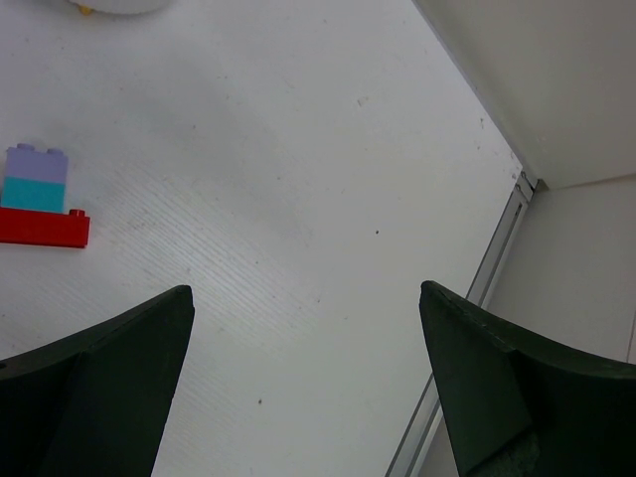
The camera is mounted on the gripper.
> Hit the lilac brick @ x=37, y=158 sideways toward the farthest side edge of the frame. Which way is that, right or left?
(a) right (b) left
a
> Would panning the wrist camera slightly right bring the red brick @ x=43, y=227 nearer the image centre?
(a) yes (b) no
b
